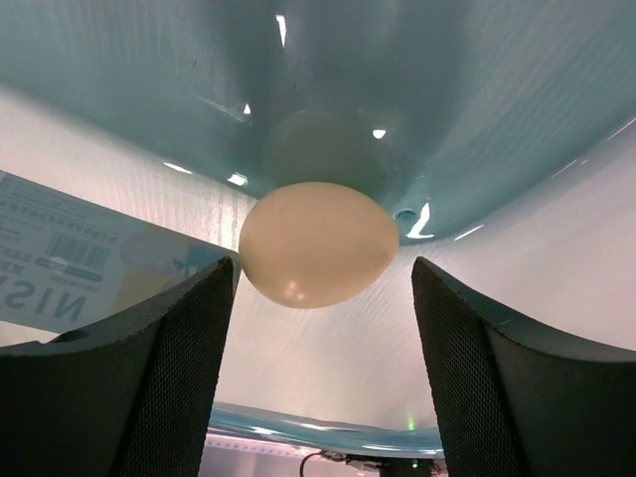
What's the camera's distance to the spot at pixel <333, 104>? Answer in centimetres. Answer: Maybe 14.0 centimetres.
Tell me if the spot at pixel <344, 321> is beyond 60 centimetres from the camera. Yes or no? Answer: No.
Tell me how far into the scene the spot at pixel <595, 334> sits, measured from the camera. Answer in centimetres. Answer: I'd estimate 25.4 centimetres.
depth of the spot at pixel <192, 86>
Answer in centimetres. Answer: Depth: 13.7 centimetres.
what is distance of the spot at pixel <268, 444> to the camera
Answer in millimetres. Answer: 474 millimetres.
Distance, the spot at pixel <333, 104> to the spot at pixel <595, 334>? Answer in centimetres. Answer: 23.8 centimetres
